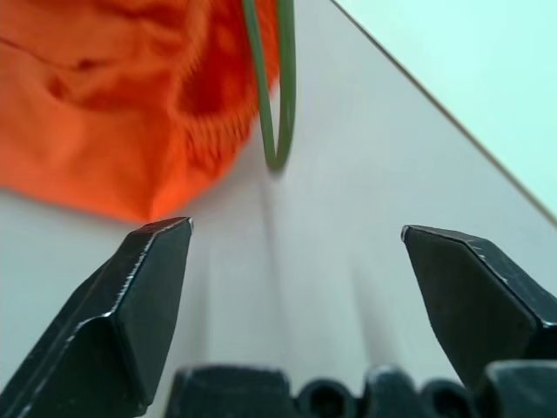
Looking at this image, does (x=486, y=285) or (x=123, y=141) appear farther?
(x=123, y=141)

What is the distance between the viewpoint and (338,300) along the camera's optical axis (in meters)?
0.151

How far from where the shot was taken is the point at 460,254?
7.4 centimetres

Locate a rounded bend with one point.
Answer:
[276,148]

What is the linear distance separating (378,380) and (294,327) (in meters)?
0.082

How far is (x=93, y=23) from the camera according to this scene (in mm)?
191

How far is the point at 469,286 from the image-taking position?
7.1cm

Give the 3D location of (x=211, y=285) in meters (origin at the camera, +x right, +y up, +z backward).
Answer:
(-0.026, -0.032, -0.142)

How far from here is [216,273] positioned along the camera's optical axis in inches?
5.71

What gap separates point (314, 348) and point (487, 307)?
0.274ft

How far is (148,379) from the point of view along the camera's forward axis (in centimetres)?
6.7

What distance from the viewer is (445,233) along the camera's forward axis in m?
0.084

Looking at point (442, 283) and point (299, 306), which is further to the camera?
point (299, 306)

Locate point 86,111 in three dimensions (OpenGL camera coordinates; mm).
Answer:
(-96, 50, -175)

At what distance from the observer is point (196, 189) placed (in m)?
0.158

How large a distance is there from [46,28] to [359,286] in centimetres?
21.9

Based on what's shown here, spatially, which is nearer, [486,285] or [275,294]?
[486,285]
